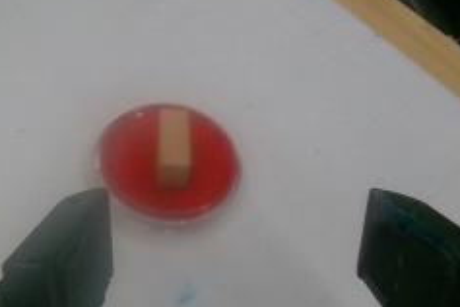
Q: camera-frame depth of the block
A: around 8.1 in
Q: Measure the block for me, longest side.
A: around 1.6 in
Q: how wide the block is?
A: around 0.6 in
